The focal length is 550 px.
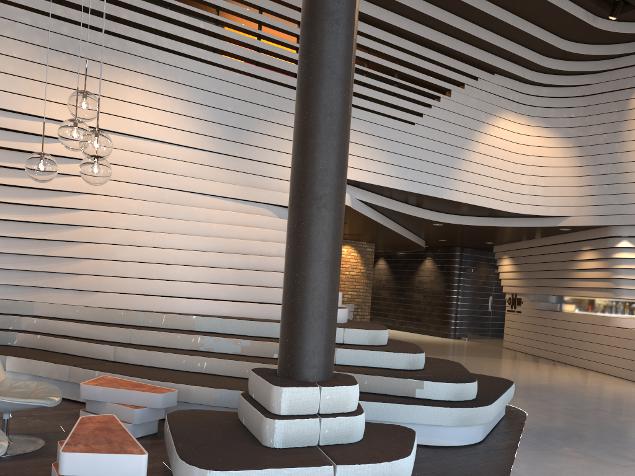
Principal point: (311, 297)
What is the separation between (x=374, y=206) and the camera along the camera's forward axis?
927 cm

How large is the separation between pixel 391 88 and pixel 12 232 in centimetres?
561

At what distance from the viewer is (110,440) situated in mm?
3106

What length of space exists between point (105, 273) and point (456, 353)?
8.33 metres

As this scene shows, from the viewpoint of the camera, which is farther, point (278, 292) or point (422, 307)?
point (422, 307)

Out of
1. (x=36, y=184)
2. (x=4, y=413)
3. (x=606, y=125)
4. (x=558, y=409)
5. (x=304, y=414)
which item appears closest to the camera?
(x=304, y=414)

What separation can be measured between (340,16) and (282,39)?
165 inches

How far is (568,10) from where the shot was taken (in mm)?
8393

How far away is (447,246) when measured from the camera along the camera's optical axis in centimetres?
1634

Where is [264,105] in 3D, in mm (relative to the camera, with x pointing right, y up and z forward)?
(-608, 2496, 7125)

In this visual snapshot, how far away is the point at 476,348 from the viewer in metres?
13.6

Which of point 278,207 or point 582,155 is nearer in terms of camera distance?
point 278,207

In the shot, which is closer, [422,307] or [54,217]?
[54,217]

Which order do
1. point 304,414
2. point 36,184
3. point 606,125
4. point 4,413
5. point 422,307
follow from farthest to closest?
1. point 422,307
2. point 606,125
3. point 36,184
4. point 4,413
5. point 304,414

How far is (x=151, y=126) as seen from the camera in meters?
6.34

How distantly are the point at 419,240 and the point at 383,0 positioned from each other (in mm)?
6944

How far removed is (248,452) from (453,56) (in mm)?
8097

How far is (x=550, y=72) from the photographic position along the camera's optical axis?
9828 millimetres

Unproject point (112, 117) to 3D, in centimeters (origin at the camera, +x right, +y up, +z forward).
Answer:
(-222, 201, 610)

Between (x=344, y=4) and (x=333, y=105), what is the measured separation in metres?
0.64

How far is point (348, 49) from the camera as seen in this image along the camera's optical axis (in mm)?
3483

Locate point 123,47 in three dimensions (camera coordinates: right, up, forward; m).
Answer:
(-2.11, 2.80, 6.12)

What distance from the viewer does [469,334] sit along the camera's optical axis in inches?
623
